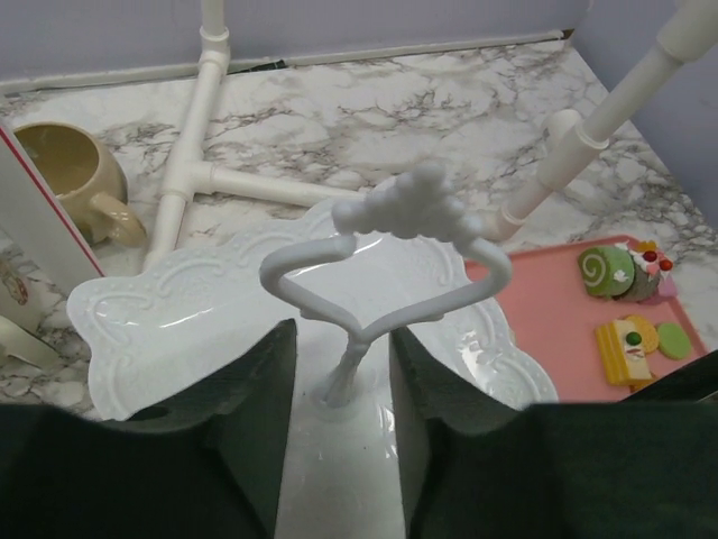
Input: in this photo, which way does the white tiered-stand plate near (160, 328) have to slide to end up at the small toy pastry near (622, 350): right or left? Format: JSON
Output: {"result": "right"}
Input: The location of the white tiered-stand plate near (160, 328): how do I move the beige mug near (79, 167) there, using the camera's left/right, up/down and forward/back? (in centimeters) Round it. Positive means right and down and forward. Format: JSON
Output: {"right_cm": 19, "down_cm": 12, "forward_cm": -25}
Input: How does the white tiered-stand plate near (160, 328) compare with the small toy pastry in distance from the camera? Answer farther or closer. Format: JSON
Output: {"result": "closer"}
